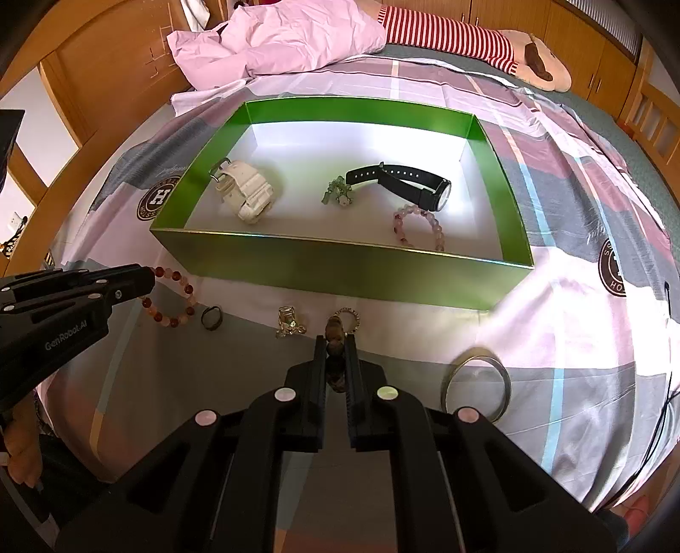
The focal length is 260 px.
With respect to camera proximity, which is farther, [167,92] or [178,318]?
[167,92]

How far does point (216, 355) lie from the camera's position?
19.0cm

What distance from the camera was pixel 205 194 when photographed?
229mm

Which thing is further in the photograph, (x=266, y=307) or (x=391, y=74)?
(x=391, y=74)

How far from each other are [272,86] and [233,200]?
36.7cm

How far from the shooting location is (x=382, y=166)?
0.252 metres

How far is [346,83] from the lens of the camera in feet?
1.385

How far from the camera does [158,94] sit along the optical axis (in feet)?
1.305

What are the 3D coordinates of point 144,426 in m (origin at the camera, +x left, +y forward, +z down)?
(0.170, 0.157, 0.132)

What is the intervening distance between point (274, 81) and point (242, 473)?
621 mm

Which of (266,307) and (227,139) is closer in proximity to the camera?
(266,307)

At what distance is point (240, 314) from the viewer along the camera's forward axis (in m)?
0.206

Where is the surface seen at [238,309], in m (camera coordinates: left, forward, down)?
(0.082, 0.209, 0.027)

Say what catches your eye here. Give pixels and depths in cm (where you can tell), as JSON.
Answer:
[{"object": "ring", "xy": [211, 317]}, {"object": "black watch", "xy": [404, 187], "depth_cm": 23.9}, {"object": "small band", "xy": [350, 317]}, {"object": "green charm", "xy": [337, 196], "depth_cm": 24.9}, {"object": "red bracelet", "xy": [174, 297]}, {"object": "bangle", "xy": [475, 383]}]

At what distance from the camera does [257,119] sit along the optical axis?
277 millimetres

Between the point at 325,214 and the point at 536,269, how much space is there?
224 mm

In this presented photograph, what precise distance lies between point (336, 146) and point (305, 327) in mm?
227

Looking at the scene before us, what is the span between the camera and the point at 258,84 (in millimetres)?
418
